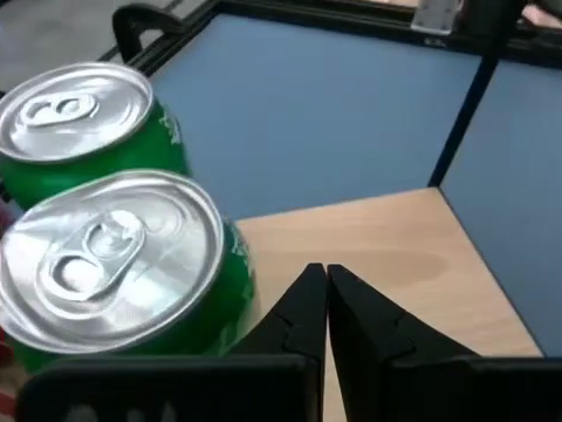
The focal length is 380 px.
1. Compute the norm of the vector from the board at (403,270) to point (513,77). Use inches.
14.4 inches
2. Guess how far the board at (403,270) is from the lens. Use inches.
9.1 inches
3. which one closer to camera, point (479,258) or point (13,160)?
point (13,160)
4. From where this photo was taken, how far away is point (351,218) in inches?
10.2 inches
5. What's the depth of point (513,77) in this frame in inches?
17.9 inches
